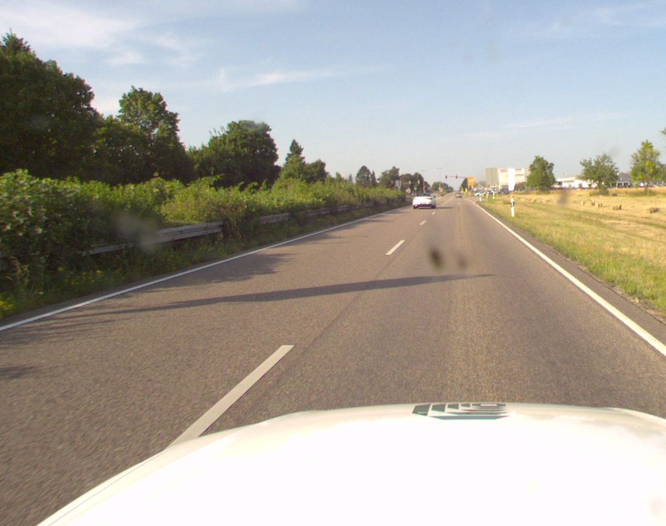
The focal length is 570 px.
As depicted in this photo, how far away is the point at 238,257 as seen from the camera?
14.4 m

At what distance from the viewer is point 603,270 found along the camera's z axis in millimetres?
9477

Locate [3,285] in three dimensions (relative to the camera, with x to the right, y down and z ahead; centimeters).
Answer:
(-458, 24, 956)

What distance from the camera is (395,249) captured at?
48.8 feet

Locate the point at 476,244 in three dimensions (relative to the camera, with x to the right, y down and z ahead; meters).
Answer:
(4.06, -0.49, 15.55)

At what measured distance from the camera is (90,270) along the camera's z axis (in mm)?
11347

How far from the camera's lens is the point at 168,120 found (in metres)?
50.9

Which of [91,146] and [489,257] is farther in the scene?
[91,146]

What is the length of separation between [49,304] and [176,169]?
48.1 metres

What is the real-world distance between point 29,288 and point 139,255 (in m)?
3.35

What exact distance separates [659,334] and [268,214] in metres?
15.9

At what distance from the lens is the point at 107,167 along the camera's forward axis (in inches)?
1791

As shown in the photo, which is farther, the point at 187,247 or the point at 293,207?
the point at 293,207

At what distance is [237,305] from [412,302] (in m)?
2.35

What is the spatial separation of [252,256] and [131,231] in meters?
3.26

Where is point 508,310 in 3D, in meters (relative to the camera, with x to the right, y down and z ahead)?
(2.22, 0.59, 6.96)

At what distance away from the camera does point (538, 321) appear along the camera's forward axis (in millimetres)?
6376

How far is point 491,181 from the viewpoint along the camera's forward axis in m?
64.9

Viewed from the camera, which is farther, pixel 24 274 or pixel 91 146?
pixel 91 146

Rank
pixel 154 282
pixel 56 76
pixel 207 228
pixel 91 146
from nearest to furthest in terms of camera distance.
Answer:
pixel 154 282
pixel 207 228
pixel 56 76
pixel 91 146

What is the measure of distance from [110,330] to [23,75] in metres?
34.4

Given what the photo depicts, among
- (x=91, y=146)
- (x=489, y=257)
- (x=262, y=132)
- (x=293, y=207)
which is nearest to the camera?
(x=489, y=257)

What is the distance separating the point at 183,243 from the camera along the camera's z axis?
49.1 ft
